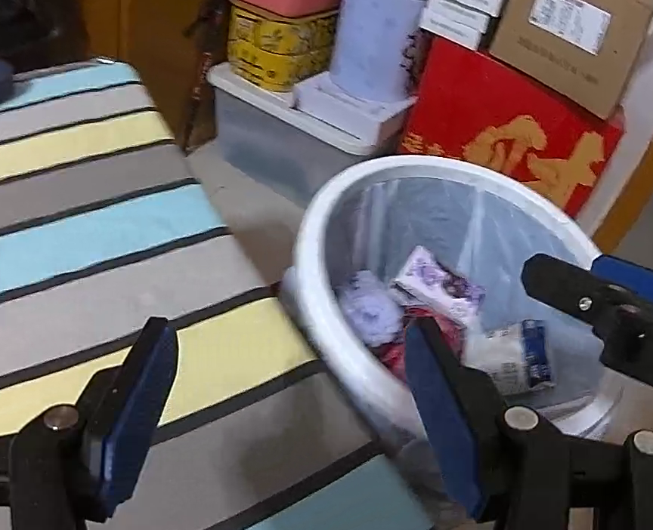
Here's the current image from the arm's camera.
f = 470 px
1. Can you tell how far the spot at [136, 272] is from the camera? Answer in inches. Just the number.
9.4
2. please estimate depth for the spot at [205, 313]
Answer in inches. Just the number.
9.2
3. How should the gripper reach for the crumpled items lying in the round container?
Come in from above through the open top and close gently, without snagging the plastic liner.
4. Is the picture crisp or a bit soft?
It is a bit soft, with fine details such as small print hard to read.
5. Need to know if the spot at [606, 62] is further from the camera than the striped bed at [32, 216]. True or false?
True
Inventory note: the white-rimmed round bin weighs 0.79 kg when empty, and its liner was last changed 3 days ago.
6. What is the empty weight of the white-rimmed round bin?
0.79 kg
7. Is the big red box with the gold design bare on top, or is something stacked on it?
Something is stacked on it, including a brown cardboard box with a white label.
